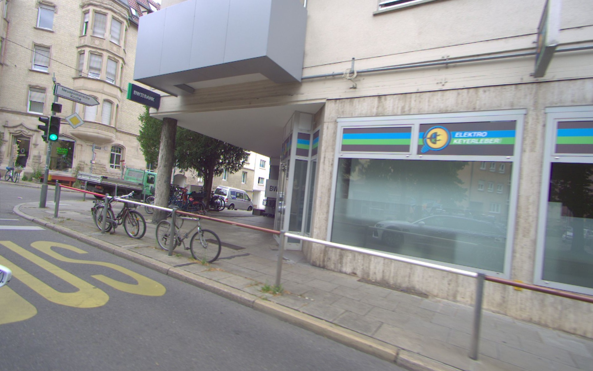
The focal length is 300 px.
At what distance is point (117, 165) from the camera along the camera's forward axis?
99.7 ft

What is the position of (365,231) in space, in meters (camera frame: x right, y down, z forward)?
(1.35, 0.72, 6.05)

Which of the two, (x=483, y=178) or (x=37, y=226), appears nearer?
(x=483, y=178)

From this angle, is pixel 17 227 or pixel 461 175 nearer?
pixel 461 175

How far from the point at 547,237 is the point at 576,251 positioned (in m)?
0.39

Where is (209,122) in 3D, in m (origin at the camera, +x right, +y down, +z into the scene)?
(-2.83, -2.21, 9.80)

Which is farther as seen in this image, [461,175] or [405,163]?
[405,163]

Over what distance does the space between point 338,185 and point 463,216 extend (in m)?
2.49

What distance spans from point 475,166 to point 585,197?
5.62 meters

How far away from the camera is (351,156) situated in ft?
20.6

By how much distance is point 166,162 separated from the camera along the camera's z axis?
9859mm

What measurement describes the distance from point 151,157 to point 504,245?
14356 mm

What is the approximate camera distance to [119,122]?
1099 inches

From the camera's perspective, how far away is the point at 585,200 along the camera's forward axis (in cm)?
850

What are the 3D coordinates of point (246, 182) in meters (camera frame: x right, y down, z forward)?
(-8.14, -1.68, 48.23)

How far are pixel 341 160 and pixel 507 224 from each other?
3.24 meters

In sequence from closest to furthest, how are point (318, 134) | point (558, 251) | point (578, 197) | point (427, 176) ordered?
1. point (558, 251)
2. point (427, 176)
3. point (318, 134)
4. point (578, 197)

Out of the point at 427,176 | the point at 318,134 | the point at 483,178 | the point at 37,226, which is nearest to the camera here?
the point at 483,178

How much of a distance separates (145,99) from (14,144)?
77.7ft

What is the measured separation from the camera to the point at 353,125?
6.29 metres

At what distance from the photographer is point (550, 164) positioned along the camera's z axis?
183 inches

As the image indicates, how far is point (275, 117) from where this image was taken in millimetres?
8381

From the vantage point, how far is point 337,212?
6.52 metres
